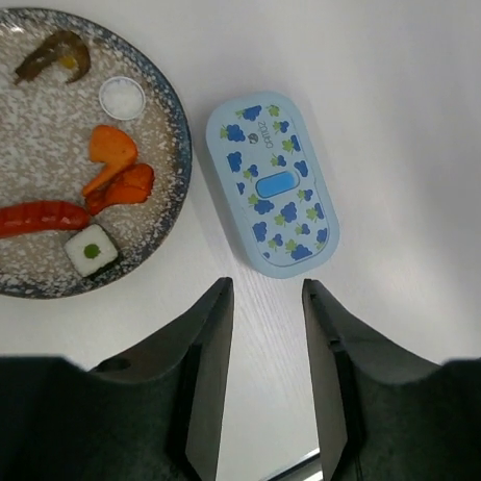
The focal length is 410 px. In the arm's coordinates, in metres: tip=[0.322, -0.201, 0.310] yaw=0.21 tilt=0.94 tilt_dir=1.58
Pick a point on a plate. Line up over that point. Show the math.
Plate: at (26, 157)
Spot straight below the gripper: (199, 265)
Offset right in the image ≈ -0.168 m
Offset up in the image ≈ 0.103 m
Image right, in the arm's axes = (cos(yaw), sin(yaw)) = (cos(0.21), sin(0.21)) = (0.978, 0.208)
Image up, in the arm's axes = (-sin(yaw), cos(yaw)) = (-0.208, 0.978)
Move = offset right × image right + offset up × image up = -0.168 × (0.978, 0.208) + 0.103 × (-0.208, 0.978) = (-0.186, 0.066) m
Target = tip + move = (0.322, -0.201) + (-0.186, 0.066) = (0.136, -0.135) m
Distance to move = √((-0.186)² + 0.066²) = 0.197 m
Lined up already (within 0.02 m)? 0.197 ≥ 0.02, so no
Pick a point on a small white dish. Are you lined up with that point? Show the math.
Small white dish: at (121, 93)
Spot straight below the gripper: (199, 265)
Offset right in the image ≈ -0.080 m
Offset up in the image ≈ 0.165 m
Image right, in the arm's axes = (cos(yaw), sin(yaw)) = (cos(0.21), sin(0.21)) = (0.978, 0.208)
Image up, in the arm's axes = (-sin(yaw), cos(yaw)) = (-0.208, 0.978)
Move = offset right × image right + offset up × image up = -0.080 × (0.978, 0.208) + 0.165 × (-0.208, 0.978) = (-0.113, 0.145) m
Target = tip + move = (0.322, -0.201) + (-0.113, 0.145) = (0.209, -0.056) m
Distance to move = √((-0.113)² + 0.145²) = 0.184 m
Lined up (within 0.02 m)? 0.184 ≥ 0.02, so no
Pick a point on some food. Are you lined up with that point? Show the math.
Food: at (47, 214)
Spot straight below the gripper: (199, 265)
Offset right in the image ≈ -0.141 m
Offset up in the image ≈ 0.047 m
Image right, in the arm's axes = (cos(yaw), sin(yaw)) = (cos(0.21), sin(0.21)) = (0.978, 0.208)
Image up, in the arm's axes = (-sin(yaw), cos(yaw)) = (-0.208, 0.978)
Move = offset right × image right + offset up × image up = -0.141 × (0.978, 0.208) + 0.047 × (-0.208, 0.978) = (-0.148, 0.017) m
Target = tip + move = (0.322, -0.201) + (-0.148, 0.017) = (0.174, -0.184) m
Distance to move = √((-0.148)² + 0.017²) = 0.149 m
Lined up (within 0.02 m)? 0.149 ≥ 0.02, so no
